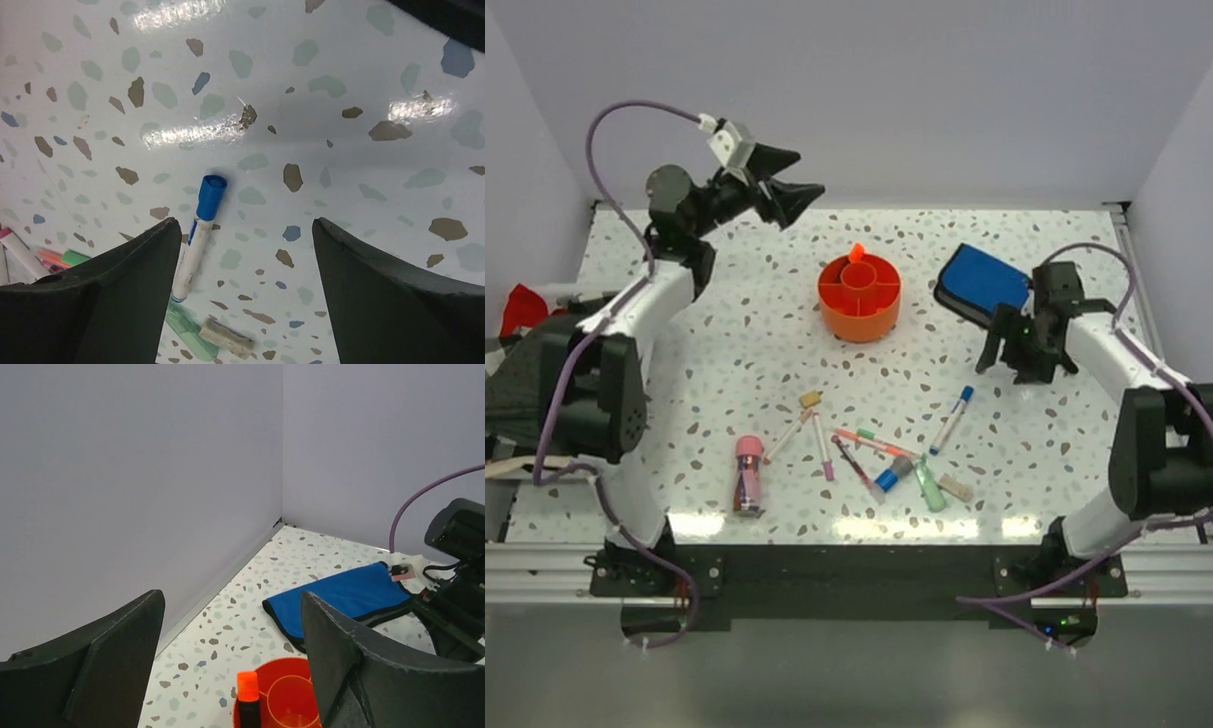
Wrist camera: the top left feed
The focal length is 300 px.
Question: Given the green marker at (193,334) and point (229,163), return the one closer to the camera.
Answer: point (229,163)

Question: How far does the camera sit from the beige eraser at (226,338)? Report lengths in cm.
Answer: 29.2 centimetres

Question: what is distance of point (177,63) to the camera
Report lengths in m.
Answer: 0.174 metres

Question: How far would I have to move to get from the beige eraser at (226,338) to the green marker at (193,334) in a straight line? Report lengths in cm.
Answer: 3.8 centimetres

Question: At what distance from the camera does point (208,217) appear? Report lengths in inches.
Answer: 8.3 inches

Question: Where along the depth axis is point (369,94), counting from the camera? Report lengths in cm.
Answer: 15.3 centimetres

